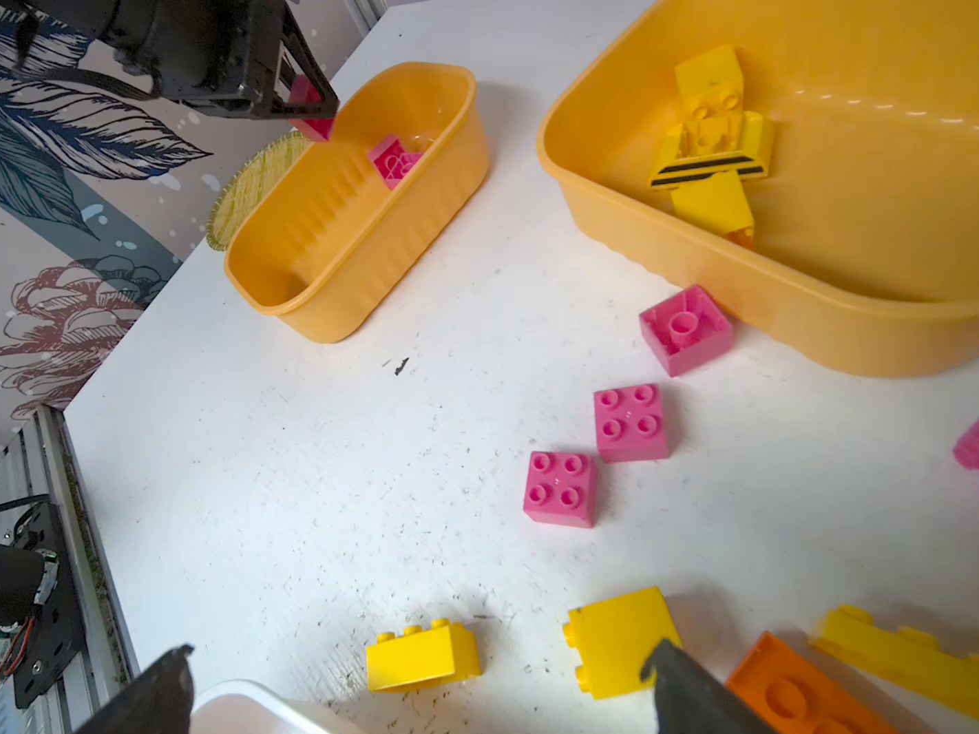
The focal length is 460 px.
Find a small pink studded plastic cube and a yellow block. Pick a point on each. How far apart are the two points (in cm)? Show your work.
Small pink studded plastic cube: pixel (561, 474), depth ≈ 23.8 cm
Yellow block: pixel (414, 661), depth ≈ 22.0 cm
Offset in the image plane ≈ 11.0 cm
Depth offset = 23.8 - 22.0 = 1.8 cm
Total distance = sqrt(offset in the image plane^2 + depth offset^2) = sqrt(11.0^2 + 1.8^2) = 11.1 cm
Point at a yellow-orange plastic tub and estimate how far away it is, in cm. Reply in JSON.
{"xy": [364, 236], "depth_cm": 33.8}
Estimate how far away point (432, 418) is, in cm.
31.7
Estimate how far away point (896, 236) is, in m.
0.226
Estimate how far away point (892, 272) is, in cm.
22.0
